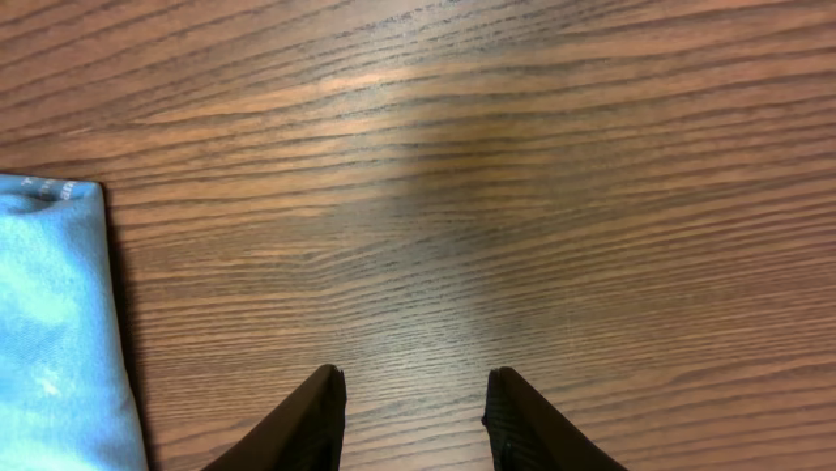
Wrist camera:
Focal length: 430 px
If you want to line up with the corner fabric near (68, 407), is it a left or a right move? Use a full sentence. The corner fabric is positioned to the gripper's left.
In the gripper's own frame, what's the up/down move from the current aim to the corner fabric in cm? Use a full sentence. The tool-frame vertical offset from the gripper line to the corner fabric comes out to 10.3 cm down.
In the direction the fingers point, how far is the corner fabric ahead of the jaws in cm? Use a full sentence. Measured along the approach axis, the fingertips are short of the corner fabric by 8.9 cm.
